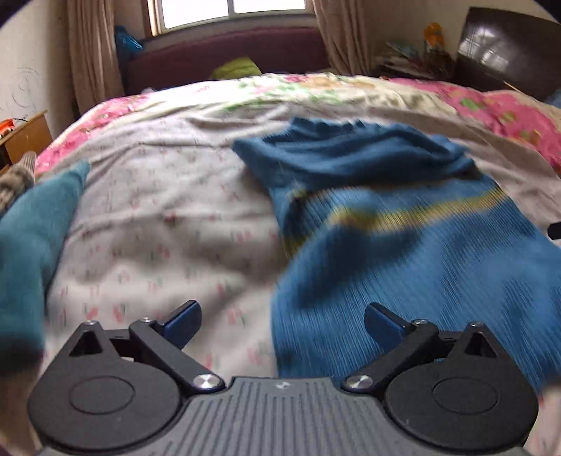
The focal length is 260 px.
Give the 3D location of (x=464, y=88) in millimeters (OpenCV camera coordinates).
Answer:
(717, -611, 703)

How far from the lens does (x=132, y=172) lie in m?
0.320

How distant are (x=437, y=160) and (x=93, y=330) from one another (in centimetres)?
38.4

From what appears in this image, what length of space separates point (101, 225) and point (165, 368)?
24.7 cm

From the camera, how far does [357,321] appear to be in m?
0.162

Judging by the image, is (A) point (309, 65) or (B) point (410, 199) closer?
(B) point (410, 199)

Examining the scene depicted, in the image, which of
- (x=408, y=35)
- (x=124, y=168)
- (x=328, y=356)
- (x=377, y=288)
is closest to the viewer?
(x=328, y=356)

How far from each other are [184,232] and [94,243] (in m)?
0.105

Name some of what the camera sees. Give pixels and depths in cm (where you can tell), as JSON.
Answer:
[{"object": "blue ribbed knit garment", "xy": [403, 253], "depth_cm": 20.6}, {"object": "teal cloth", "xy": [28, 246]}, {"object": "maroon headboard", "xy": [228, 53], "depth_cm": 159.4}]

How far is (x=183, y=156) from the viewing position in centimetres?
36.9

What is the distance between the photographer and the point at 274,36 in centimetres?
154.8

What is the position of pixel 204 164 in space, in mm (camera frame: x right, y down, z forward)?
(-110, -113, 352)

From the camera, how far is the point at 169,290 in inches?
7.66

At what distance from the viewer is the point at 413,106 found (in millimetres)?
559

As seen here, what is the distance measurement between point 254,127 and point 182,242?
11.46 inches

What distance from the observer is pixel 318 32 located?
1527 mm

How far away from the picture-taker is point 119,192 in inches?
11.31

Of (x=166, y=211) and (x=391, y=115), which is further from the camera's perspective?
(x=391, y=115)
